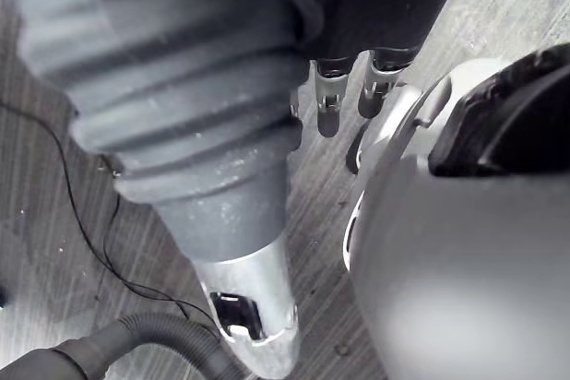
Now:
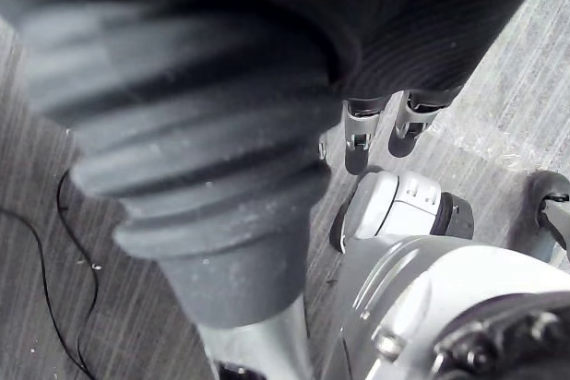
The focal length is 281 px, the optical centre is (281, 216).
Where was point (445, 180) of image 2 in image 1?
hidden
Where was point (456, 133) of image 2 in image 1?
hidden
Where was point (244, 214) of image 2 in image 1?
moved
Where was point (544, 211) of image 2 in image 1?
out of view
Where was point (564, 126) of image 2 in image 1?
out of view
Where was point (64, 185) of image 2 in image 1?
hidden
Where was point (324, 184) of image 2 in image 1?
on the gripper
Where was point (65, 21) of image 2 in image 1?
on the gripper
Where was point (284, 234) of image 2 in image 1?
on the gripper
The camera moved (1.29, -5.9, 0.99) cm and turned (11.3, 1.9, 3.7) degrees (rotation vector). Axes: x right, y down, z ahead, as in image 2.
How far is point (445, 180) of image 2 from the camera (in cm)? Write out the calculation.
Same point in image 1: hidden, so can't triangulate
Depth by eye ≈ 53.0 cm
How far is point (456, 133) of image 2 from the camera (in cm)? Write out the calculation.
Same point in image 1: hidden, so can't triangulate
Depth by eye ≈ 51.5 cm
